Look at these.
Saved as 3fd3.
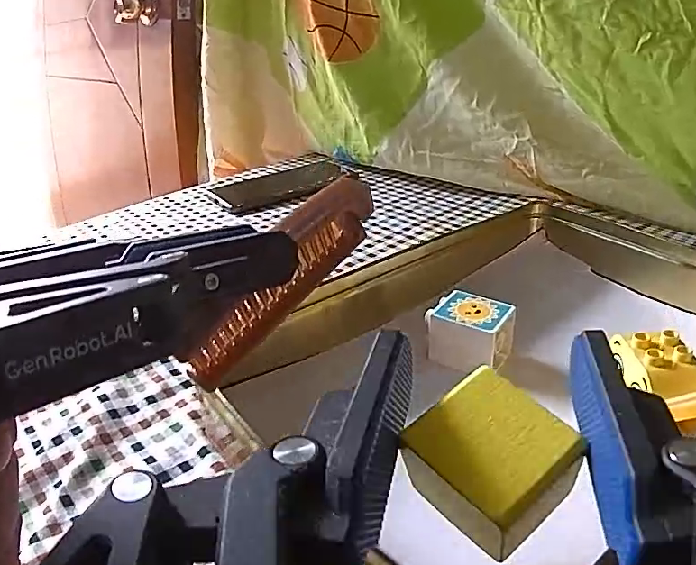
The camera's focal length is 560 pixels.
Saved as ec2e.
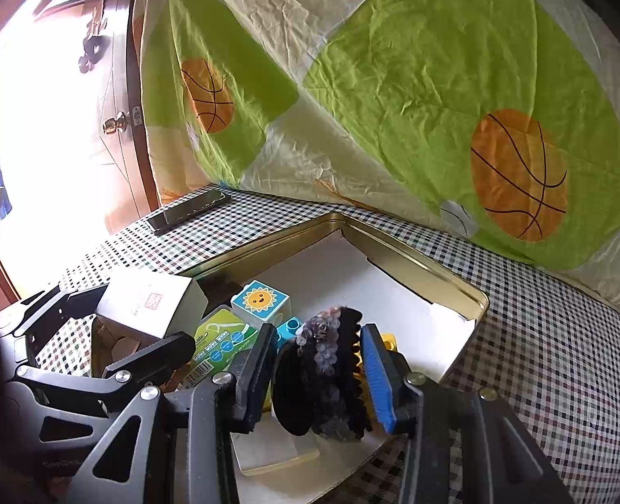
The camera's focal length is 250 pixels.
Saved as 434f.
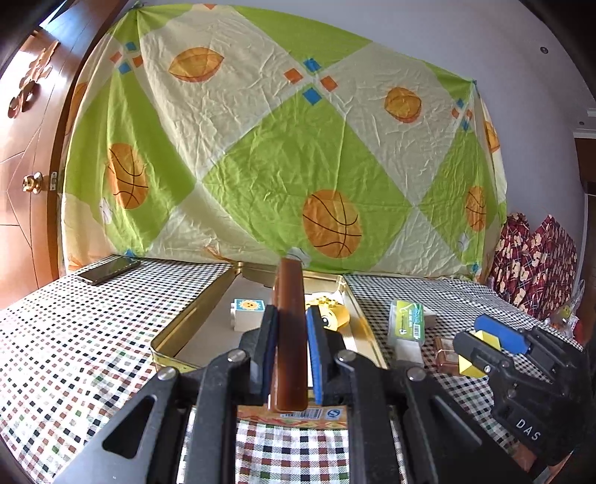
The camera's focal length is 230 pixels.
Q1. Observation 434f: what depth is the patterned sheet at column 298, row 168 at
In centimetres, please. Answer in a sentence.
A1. Relative to the camera, the patterned sheet at column 298, row 168 sits at a depth of 47.9 centimeters.

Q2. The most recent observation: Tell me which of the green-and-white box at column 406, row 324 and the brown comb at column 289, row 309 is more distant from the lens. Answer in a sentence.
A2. Of the two, the green-and-white box at column 406, row 324 and the brown comb at column 289, row 309, the farther is the green-and-white box.

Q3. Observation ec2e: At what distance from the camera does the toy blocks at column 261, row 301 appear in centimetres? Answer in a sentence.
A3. Looking through the camera, the toy blocks at column 261, row 301 are about 19.0 centimeters away.

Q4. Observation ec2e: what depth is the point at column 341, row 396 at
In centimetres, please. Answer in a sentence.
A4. From the look of it, the point at column 341, row 396 is 8.6 centimeters from the camera.

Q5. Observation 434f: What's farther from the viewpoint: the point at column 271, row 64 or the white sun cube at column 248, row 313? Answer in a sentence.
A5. Out of the point at column 271, row 64 and the white sun cube at column 248, row 313, the one further from the camera is the point at column 271, row 64.

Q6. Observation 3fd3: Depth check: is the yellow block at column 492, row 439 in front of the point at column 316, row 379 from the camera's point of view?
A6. yes

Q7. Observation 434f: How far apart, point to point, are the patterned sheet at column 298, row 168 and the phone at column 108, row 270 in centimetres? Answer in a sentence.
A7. distance from the patterned sheet at column 298, row 168 to the phone at column 108, row 270 is roughly 47.1 centimeters

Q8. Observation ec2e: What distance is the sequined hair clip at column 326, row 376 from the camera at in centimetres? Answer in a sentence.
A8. The sequined hair clip at column 326, row 376 appears at a camera distance of 9.4 centimeters.

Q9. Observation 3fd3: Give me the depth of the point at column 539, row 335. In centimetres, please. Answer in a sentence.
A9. The distance from the camera to the point at column 539, row 335 comes out to 31.8 centimeters.

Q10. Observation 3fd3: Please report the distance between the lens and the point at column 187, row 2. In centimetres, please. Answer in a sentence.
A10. Measured from the camera, the point at column 187, row 2 is 71.6 centimeters away.

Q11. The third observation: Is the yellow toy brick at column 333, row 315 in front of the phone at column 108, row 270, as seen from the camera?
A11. yes

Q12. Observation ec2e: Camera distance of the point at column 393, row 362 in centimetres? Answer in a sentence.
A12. Seen from the camera, the point at column 393, row 362 lies at a depth of 8.2 centimeters.

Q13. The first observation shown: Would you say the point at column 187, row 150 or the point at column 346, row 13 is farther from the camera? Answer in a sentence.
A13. Of the point at column 187, row 150 and the point at column 346, row 13, the one sitting further away is the point at column 187, row 150.

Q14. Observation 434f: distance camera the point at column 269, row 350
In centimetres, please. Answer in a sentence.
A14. From where the picture was taken, the point at column 269, row 350 is about 8.4 centimeters away.

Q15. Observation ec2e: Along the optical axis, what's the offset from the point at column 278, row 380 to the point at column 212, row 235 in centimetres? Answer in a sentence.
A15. Compared with the point at column 278, row 380, the point at column 212, row 235 is farther from the lens by 25.4 centimeters.

